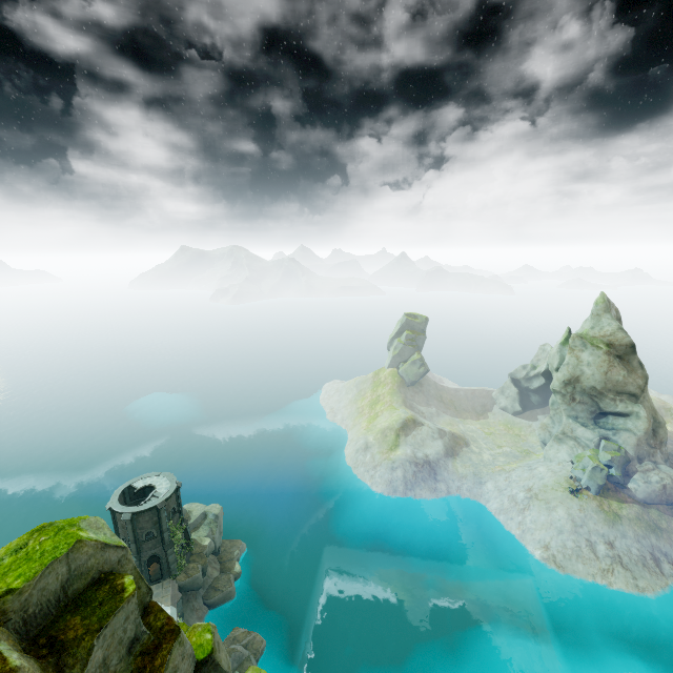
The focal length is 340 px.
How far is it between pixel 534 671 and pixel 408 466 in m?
29.7

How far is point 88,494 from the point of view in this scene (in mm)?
74500

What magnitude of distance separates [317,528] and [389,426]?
76.4 feet

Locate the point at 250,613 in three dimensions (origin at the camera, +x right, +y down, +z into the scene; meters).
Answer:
(-10.85, 35.07, 42.59)

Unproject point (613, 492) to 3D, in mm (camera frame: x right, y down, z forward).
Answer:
(40915, 23058, 49688)

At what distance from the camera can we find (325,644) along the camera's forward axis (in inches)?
1672

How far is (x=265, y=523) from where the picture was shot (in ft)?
200

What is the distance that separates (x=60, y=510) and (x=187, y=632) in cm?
8832

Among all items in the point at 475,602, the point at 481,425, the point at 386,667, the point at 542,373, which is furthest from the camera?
the point at 481,425

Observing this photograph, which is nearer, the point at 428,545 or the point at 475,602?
the point at 475,602

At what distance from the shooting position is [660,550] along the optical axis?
4516cm

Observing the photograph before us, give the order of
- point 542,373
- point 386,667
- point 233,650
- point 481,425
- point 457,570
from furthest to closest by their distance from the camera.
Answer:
point 481,425
point 542,373
point 457,570
point 386,667
point 233,650

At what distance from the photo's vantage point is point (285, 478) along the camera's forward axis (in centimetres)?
7331

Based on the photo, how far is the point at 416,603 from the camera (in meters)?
46.2

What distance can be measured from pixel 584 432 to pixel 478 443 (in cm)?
1931

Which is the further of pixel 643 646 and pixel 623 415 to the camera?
pixel 623 415

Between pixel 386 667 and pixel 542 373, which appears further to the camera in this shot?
pixel 542 373

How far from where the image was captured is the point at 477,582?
153 feet

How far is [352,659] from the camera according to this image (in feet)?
129

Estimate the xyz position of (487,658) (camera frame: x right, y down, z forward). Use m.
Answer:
(16.42, 35.08, 36.62)

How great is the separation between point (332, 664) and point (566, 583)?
31288 millimetres

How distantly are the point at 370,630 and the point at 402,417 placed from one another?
115 ft

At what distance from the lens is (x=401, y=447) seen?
214ft
